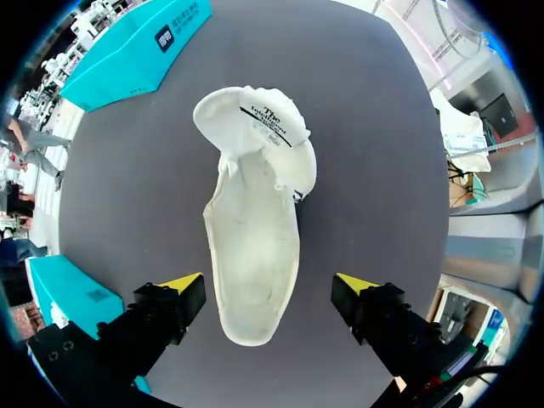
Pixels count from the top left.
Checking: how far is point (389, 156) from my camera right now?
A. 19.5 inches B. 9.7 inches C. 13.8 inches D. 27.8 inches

B. 9.7 inches

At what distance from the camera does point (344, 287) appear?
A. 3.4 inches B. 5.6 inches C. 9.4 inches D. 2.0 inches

A. 3.4 inches

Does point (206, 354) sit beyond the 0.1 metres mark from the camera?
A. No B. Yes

B. Yes

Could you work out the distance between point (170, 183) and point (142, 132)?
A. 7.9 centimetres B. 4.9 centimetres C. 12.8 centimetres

C. 12.8 centimetres

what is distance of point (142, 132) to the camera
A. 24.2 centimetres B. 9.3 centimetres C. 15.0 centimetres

A. 24.2 centimetres

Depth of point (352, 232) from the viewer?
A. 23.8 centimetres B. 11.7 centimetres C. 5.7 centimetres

A. 23.8 centimetres

